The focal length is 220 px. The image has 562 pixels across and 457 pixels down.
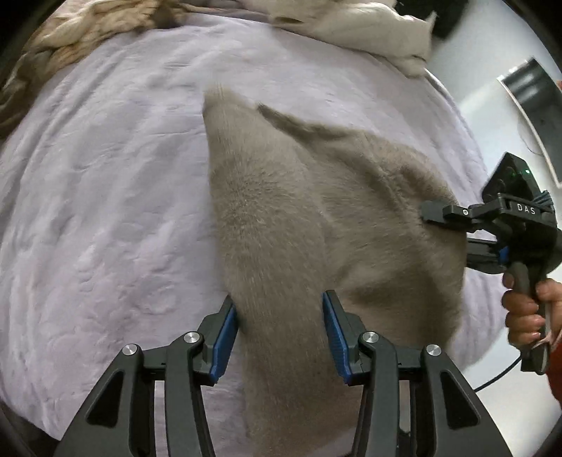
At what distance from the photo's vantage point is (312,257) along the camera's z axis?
0.392 ft

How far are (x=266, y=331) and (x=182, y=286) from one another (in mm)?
72

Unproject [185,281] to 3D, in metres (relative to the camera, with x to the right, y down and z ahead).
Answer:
(-0.068, 0.030, 0.139)

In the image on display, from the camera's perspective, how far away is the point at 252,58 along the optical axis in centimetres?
22.8

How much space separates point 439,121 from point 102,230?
64.2cm

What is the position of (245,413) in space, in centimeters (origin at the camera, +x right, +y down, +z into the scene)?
(-2.8, 13.1, 12.2)

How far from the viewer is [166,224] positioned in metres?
0.145

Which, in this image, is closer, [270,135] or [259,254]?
[259,254]

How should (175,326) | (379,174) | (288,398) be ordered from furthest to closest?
(379,174) → (175,326) → (288,398)

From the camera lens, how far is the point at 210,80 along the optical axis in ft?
0.652

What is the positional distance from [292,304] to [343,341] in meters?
0.038

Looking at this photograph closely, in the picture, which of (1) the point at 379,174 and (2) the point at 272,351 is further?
(1) the point at 379,174

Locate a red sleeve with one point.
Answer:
(554, 366)

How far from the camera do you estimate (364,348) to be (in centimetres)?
6.9

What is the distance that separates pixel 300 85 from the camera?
0.780ft

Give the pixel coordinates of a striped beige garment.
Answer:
[70,31]

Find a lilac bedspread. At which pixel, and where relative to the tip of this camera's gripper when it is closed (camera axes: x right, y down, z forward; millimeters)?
(105, 210), offset (-143, -57, 0)

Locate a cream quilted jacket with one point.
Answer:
(369,25)

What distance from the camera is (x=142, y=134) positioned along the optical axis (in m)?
0.156

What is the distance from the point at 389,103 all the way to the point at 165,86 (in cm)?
35.2

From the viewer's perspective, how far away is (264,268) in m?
0.110
